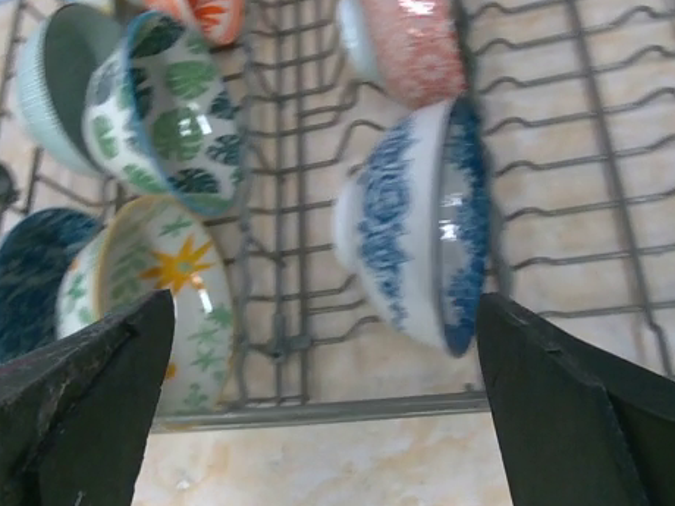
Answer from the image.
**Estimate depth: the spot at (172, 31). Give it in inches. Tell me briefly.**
Close to 13.6 in.

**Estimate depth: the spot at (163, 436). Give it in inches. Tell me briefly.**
Close to 13.8 in.

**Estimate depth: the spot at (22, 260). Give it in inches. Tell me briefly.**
Close to 12.8 in.

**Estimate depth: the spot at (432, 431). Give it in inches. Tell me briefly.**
Close to 12.1 in.

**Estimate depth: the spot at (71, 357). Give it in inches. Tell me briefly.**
Close to 3.8 in.

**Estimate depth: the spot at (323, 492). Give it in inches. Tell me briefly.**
Close to 12.4 in.

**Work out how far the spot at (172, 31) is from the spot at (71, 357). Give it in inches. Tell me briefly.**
roughly 11.7 in

